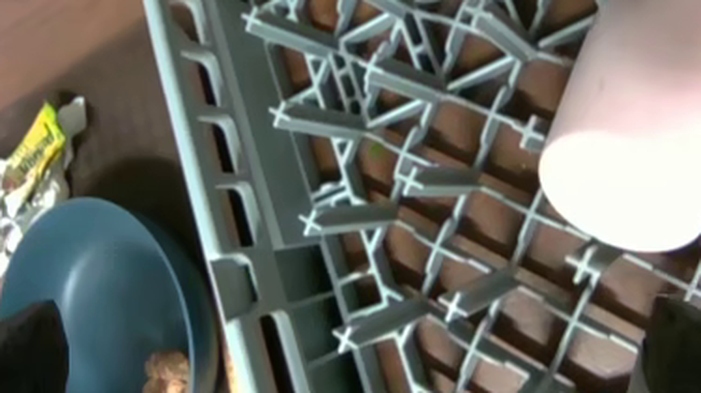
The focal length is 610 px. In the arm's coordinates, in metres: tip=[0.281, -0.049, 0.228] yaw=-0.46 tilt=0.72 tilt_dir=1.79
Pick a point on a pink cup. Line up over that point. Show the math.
Pink cup: pixel (666, 113)
Spot straight below the gripper: (579, 252)
Error right in the picture: about 0.040 m
Error up in the picture: about 0.051 m
Picture right, in the arm's axes = (cos(yaw), sin(yaw)) = (cos(-0.46), sin(-0.46)) = (0.896, -0.444)
Picture up, in the arm's axes = (-sin(yaw), cos(yaw)) = (0.444, 0.896)
Move = error right * picture right + error up * picture up = 0.040 * (0.896, -0.444) + 0.051 * (0.444, 0.896) = (0.058, 0.028) m
New position = tip + move = (0.281, -0.049) + (0.058, 0.028) = (0.339, -0.021) m
Distance to move = sqrt(0.058^2 + 0.028^2) = 0.064 m
Lined up already (within 0.02 m)? 0.064 >= 0.02, so no
